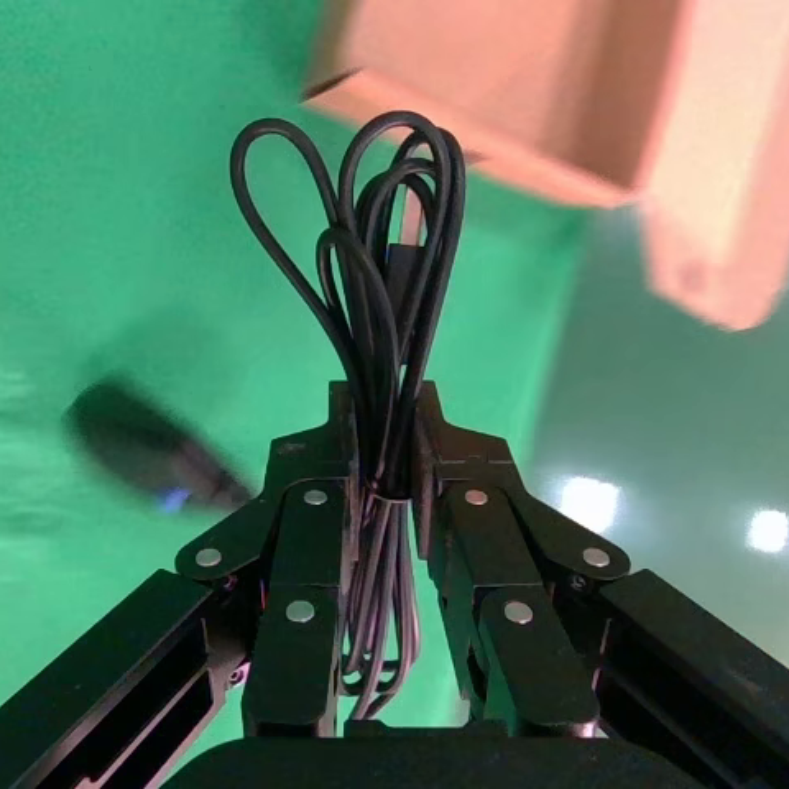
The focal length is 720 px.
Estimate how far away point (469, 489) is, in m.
0.117
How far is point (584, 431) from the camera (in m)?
0.460
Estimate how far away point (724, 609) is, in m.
0.561
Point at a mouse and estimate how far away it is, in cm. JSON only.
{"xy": [140, 449], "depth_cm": 33.9}
